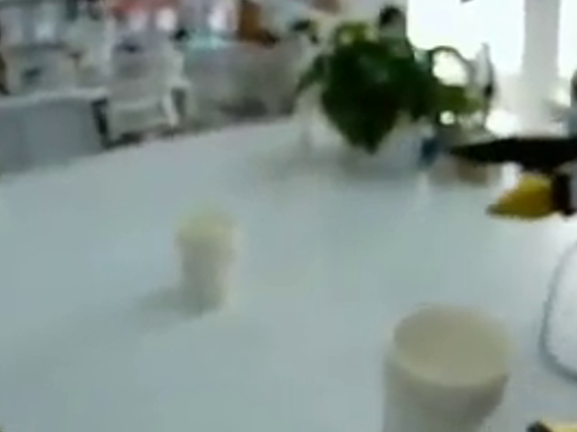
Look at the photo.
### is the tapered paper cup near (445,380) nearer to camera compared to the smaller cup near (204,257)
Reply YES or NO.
YES

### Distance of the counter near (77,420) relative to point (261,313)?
22.7 cm

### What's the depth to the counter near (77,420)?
32.3 cm

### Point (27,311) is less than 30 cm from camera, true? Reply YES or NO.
NO

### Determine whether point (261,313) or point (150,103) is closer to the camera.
point (261,313)

